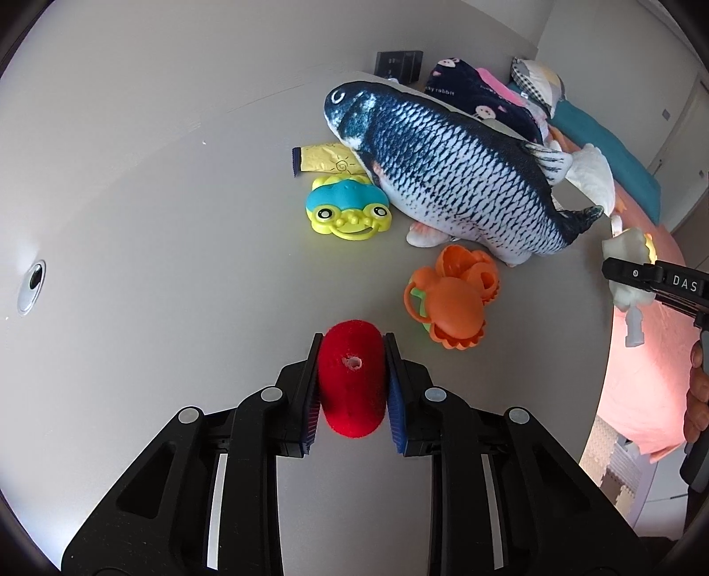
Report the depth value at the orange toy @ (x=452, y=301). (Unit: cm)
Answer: 13.6 cm.
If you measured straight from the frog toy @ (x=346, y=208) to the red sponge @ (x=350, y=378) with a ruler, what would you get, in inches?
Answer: 4.3 in.
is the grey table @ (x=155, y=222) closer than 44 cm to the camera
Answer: Yes.
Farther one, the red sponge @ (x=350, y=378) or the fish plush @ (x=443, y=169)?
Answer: The fish plush.
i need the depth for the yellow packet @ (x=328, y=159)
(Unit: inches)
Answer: 8.2 in.
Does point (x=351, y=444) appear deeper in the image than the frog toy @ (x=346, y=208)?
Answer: No.
